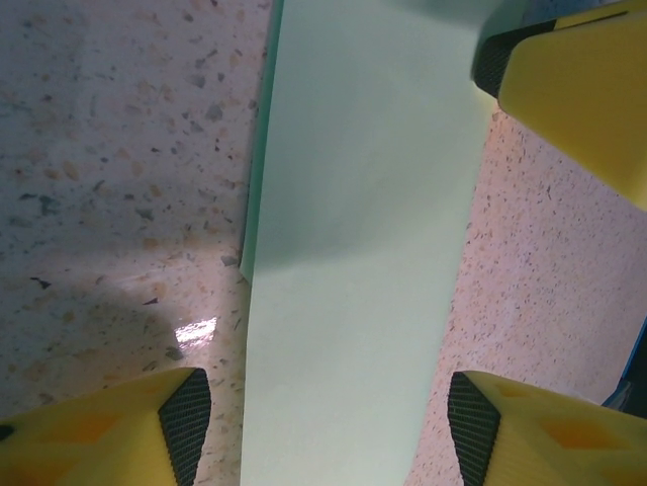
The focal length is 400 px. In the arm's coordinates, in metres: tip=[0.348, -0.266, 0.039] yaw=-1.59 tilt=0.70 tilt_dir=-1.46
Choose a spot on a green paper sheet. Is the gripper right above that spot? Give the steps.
Green paper sheet: pixel (378, 118)
Spot straight below the gripper: (266, 332)
Gap right in the image ≈ 0.041 m
Gap up in the image ≈ 0.057 m
Image right, in the arm's axes = (cos(yaw), sin(yaw)) = (cos(-1.59), sin(-1.59)) = (-0.019, -1.000)
Image up, in the arm's axes = (-sin(yaw), cos(yaw)) = (1.000, -0.019)
Move = gap right × image right + gap up × image up = 0.041 × (-0.019, -1.000) + 0.057 × (1.000, -0.019) = (0.056, -0.042) m
Goal = tip + move = (0.348, -0.266) + (0.056, -0.042) = (0.404, -0.308) m
Distance to move = √(0.056² + (-0.042)²) = 0.070 m
Lined up (within 0.02 m)? 0.070 ≥ 0.02, so no
